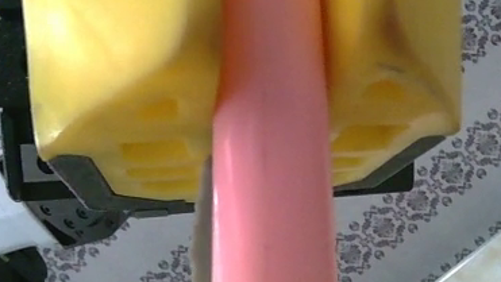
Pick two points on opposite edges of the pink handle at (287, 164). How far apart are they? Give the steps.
Real size ≈ 1.2 cm
Endpoints: (214, 164), (330, 164)
Size in pixels = 330 − 214 = 116 px
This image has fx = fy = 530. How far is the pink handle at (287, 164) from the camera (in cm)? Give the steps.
Depth = focal length × real size ÷ size in pixels = 530 × 1.2 ÷ 116 = 5.5 cm
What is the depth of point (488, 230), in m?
0.74
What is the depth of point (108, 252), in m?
0.74
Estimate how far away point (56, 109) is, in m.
0.06
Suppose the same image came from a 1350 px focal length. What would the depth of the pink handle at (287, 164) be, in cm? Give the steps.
Depth = focal length × real size ÷ size in pixels = 1350 × 1.2 ÷ 116 = 14.0 cm
